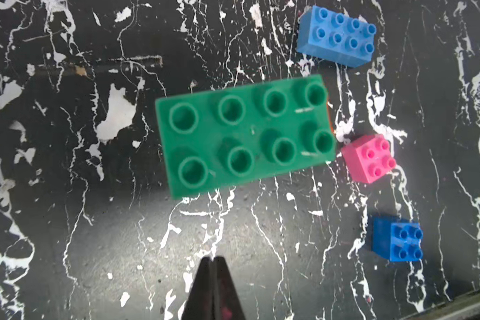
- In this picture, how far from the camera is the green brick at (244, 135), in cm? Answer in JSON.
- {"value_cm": 8.2}
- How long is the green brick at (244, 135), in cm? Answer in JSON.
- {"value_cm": 6.1}
